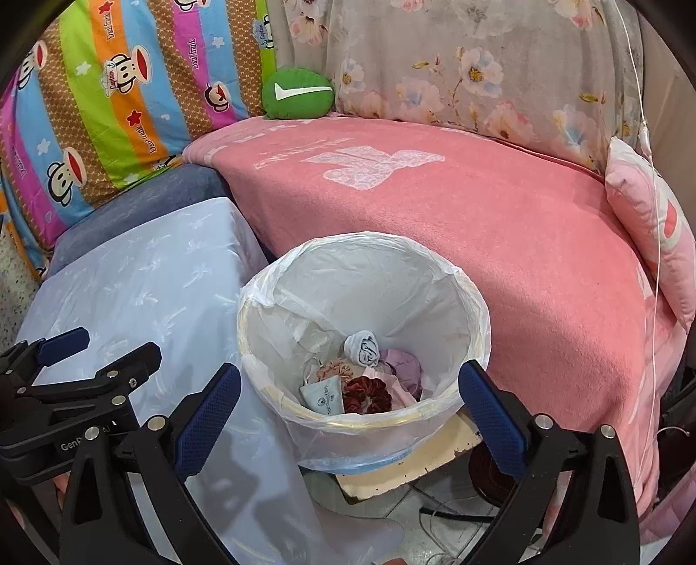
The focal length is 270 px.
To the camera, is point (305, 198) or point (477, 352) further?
point (305, 198)

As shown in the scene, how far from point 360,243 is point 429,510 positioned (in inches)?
32.16

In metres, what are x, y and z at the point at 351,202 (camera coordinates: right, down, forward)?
(0.002, -0.132, 0.381)

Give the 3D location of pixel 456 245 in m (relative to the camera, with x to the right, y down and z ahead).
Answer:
(0.124, -0.055, 0.294)

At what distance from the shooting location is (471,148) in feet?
1.931

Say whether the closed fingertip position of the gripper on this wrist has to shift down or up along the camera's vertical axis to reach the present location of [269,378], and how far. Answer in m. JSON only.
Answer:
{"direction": "down", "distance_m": 0.036}

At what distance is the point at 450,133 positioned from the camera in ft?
2.314

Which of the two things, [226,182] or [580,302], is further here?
[226,182]

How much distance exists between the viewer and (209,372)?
8.84 inches

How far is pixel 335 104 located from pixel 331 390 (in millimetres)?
1269

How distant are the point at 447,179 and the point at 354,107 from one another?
875 mm

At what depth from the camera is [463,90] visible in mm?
650

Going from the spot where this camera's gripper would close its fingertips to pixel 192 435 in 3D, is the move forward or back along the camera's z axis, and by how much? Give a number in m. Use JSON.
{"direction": "back", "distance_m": 0.068}

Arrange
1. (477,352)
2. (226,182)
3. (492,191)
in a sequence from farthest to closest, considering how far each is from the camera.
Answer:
1. (226,182)
2. (492,191)
3. (477,352)

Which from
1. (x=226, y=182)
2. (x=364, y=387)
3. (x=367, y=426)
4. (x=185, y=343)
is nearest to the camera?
(x=367, y=426)

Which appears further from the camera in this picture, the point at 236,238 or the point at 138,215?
the point at 138,215

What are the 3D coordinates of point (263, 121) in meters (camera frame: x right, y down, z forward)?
(-0.396, -0.784, 1.014)

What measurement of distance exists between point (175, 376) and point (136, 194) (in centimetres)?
92.3

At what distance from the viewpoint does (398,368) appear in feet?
1.285

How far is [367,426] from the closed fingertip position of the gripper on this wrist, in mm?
75

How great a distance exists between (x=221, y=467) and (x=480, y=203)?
0.458 meters

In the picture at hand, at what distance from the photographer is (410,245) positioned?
0.323 m

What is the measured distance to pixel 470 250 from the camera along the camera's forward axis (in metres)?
0.286

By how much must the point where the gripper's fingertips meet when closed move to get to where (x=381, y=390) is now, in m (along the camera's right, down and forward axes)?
(0.043, 0.103, 0.234)

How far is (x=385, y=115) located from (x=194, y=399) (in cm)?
121.1

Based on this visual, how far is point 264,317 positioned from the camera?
28.4 centimetres

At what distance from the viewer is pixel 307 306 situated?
0.369 metres
